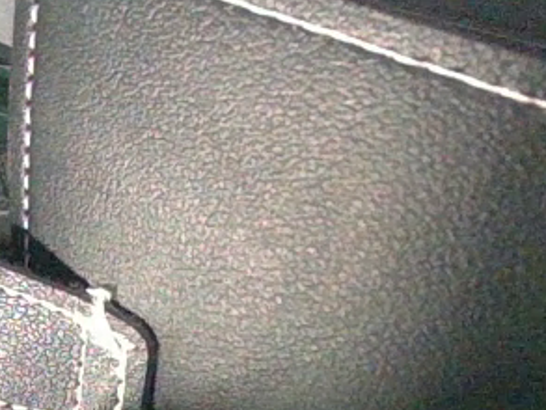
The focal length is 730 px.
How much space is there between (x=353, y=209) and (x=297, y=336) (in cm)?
1.5

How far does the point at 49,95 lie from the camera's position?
0.08 meters

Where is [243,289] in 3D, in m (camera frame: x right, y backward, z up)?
(-0.003, -0.074, -0.009)

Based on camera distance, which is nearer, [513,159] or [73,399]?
[513,159]

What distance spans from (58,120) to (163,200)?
1.6cm

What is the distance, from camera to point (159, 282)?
80 millimetres

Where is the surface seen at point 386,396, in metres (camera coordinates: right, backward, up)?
(0.011, -0.068, -0.018)

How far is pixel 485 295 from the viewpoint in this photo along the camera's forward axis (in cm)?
6.2

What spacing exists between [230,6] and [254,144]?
0.01 metres

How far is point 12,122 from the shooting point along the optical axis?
0.09 meters

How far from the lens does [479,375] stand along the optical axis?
2.51 inches

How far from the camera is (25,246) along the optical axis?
0.300ft

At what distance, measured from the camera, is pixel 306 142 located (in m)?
0.07

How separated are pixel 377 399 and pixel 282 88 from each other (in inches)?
1.20

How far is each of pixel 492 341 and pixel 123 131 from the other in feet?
0.14

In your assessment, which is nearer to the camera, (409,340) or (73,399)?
(409,340)

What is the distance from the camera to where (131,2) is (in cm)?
7.4

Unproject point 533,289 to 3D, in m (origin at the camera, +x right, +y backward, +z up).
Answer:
(0.022, -0.060, -0.007)

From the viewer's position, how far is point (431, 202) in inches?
2.44
